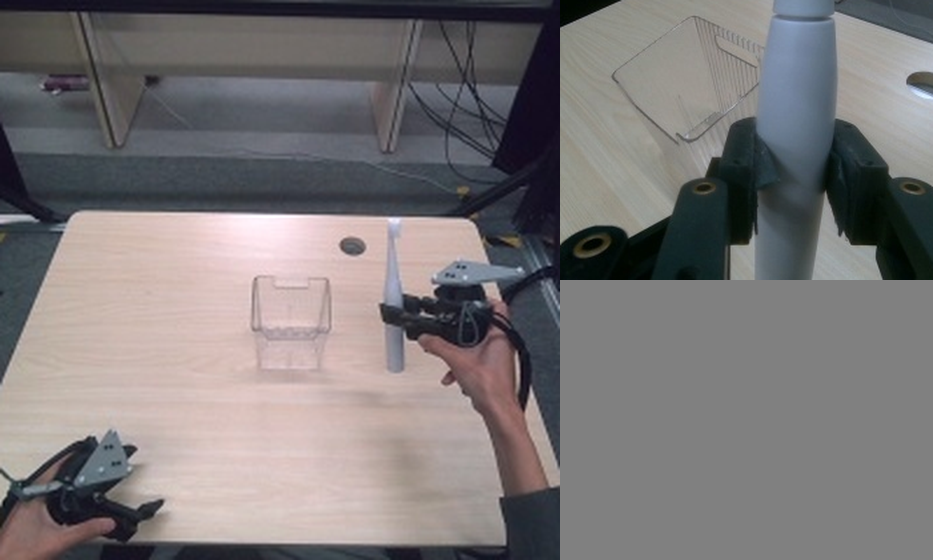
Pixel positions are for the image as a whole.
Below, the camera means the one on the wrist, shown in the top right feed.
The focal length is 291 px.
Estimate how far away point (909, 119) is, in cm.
31.2
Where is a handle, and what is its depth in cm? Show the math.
Pixel: (797, 136)
Edge pixels: (757, 118), (833, 124)
Apparent size = √((833 - 757)² + (124 - 118)²) = 76 px
Actual size ≈ 2.3 cm
Distance = focal length · actual size / apparent size = 291 · 2.3 / 76 = 8.8 cm
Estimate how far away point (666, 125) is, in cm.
29.3
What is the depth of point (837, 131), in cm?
9.3
